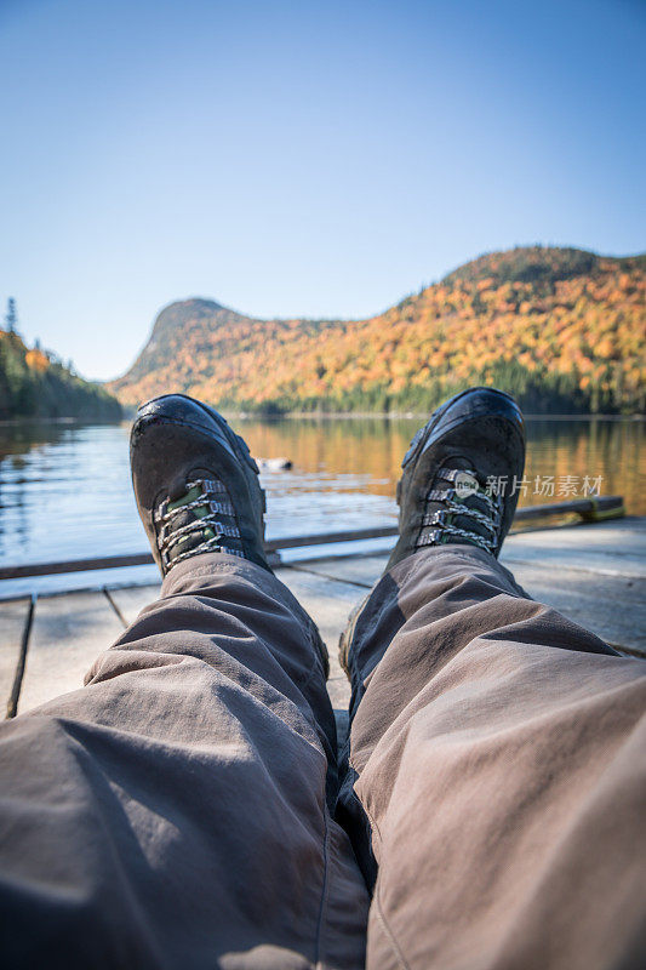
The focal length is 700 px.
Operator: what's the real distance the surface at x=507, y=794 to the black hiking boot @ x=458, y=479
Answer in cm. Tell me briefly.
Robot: 35.1cm or so.
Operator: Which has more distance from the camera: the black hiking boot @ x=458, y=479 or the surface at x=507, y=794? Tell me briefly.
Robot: The black hiking boot @ x=458, y=479 sits farther back.
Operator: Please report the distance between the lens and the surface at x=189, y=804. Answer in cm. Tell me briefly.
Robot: Somewhere near 22.2cm.
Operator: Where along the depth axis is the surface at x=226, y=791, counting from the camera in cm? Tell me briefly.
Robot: 22.7cm or so.
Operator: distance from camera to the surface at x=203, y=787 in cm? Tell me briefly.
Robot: 22.5cm from the camera.
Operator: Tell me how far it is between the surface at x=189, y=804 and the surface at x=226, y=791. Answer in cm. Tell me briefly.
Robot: About 1.2cm, straight-line.
